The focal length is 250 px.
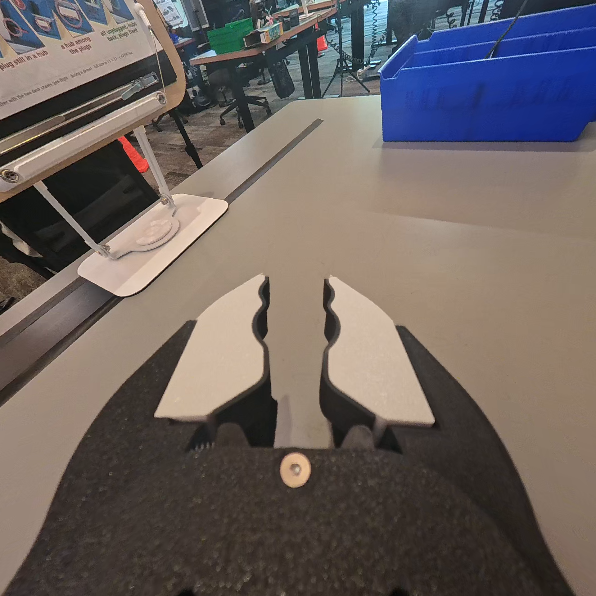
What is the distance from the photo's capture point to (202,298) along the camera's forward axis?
307 mm

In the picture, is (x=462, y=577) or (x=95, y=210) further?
(x=95, y=210)

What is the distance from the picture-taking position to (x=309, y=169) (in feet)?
1.485

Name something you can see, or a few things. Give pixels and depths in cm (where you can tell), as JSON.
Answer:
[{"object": "grey table", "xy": [419, 258], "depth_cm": 27.7}, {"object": "thin black cable", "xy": [503, 35]}, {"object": "white document stand", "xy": [155, 245], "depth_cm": 38.6}]

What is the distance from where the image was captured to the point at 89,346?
0.295 metres

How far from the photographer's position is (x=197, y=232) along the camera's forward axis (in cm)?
39.3

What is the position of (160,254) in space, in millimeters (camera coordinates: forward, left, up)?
(376, 207, 66)

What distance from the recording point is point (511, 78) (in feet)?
1.059

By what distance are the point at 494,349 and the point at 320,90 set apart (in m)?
4.022

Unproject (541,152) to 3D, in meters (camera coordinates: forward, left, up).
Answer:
(0.349, -0.339, 0.203)

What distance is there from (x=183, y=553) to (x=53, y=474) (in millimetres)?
280

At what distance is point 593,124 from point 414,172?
261 mm

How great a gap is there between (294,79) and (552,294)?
4.889m

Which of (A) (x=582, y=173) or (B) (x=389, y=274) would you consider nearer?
(B) (x=389, y=274)

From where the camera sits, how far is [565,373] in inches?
7.20

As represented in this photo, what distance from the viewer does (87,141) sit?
26.5cm

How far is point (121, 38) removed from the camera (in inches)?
11.22

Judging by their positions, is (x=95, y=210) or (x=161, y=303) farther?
(x=95, y=210)
